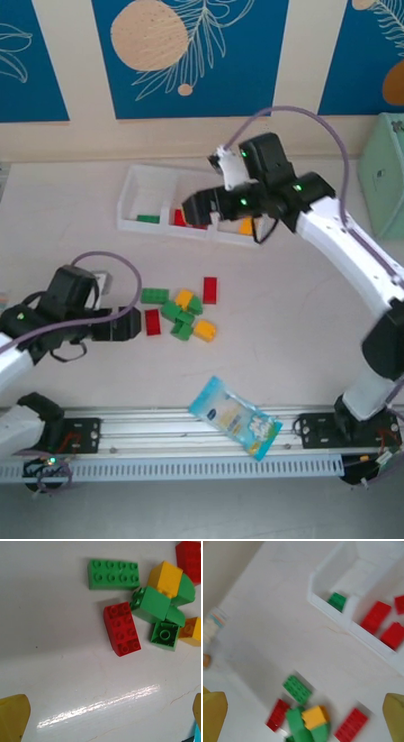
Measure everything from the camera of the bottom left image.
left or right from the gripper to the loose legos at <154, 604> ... Right.
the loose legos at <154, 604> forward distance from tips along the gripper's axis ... 5 in.
